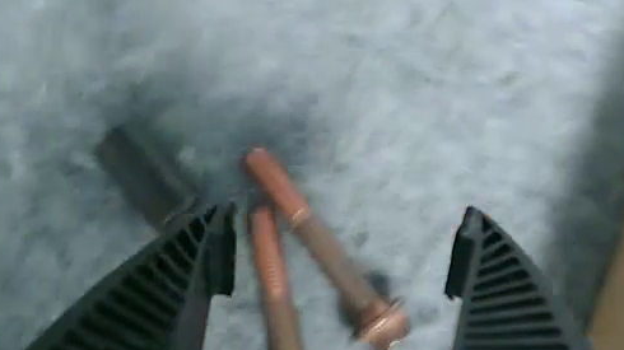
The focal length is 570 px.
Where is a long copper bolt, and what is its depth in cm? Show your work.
Position in the image: (382, 325)
Opposite edges: (247, 167), (397, 342)
Size in the image = sqrt((397 - 247)**2 + (342 - 167)**2) = 230 px
Actual size ~ 7.0 cm
Distance from the camera = focal length * actual size / size in the image = 570 * 7.0 / 230 = 17.3 cm
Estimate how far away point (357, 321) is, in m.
0.172
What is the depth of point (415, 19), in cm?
22.1
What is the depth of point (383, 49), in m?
0.215
